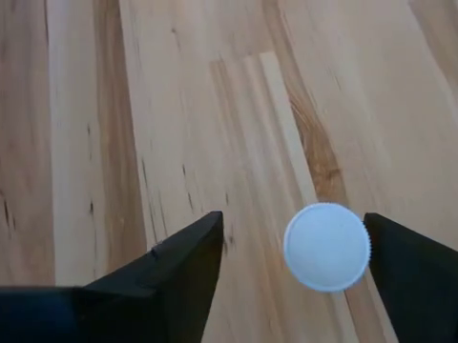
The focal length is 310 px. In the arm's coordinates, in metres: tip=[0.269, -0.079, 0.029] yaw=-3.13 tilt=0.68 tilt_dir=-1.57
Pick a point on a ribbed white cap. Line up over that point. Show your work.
Ribbed white cap: pixel (327, 241)
Going straight down, the gripper lands at: (299, 227)
Error right in the image ≈ 0.006 m
Error up in the image ≈ -0.006 m
Image right, in the arm's axes = (cos(yaw), sin(yaw)) = (cos(-3.13), sin(-3.13)) = (-1.000, -0.012)
Image up, in the arm's axes = (-sin(yaw), cos(yaw)) = (0.012, -1.000)
Move = error right × image right + error up × image up = 0.006 × (-1.000, -0.012) + (-0.006) × (0.012, -1.000) = (-0.006, 0.006) m
Target = tip + move = (0.269, -0.079) + (-0.006, 0.006) = (0.263, -0.073) m
Distance to move = √((-0.006)² + 0.006²) = 0.008 m
Lined up before moving (within 0.02 m)? 0.008 < 0.02, so yes
